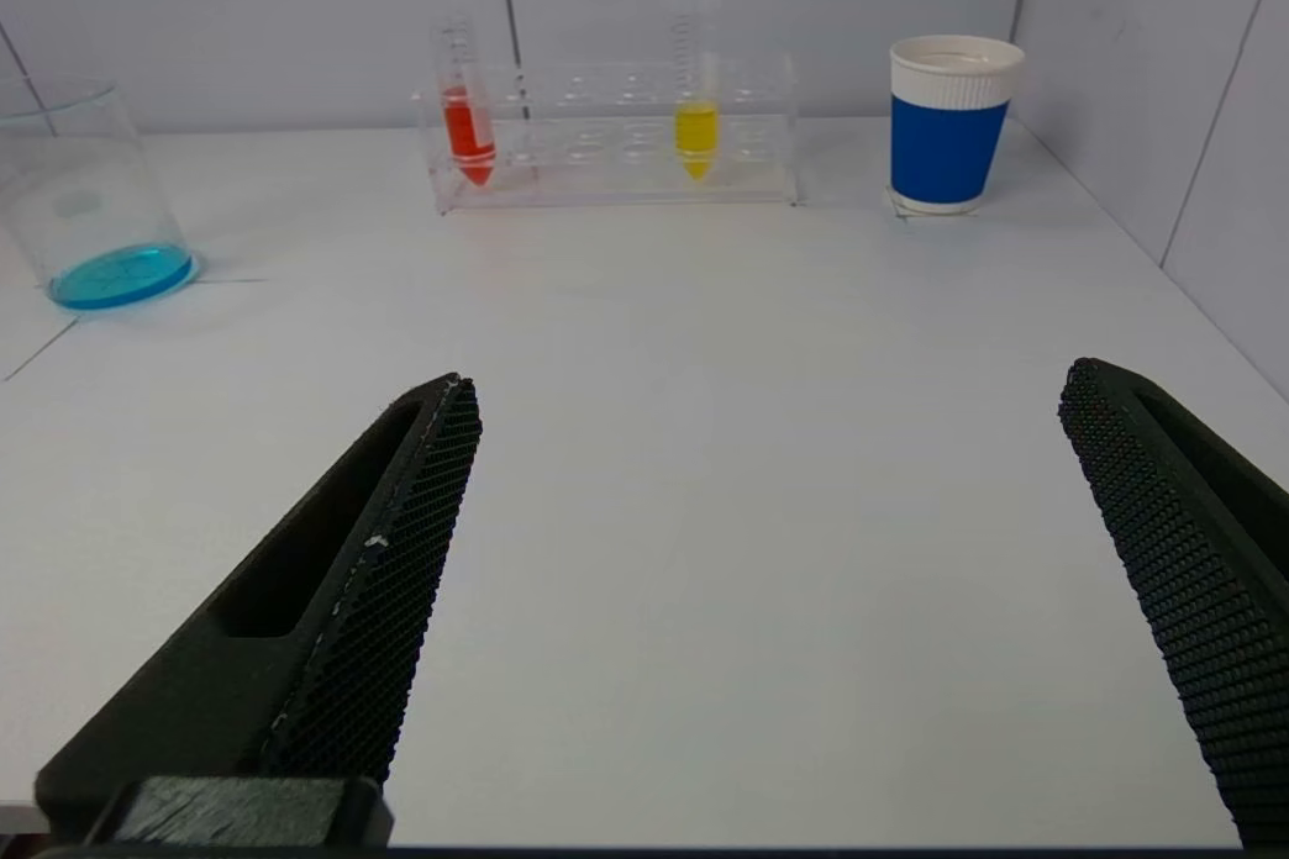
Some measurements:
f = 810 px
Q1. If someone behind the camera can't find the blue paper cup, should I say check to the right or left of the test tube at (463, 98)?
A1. Right

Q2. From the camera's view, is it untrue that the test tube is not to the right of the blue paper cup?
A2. No

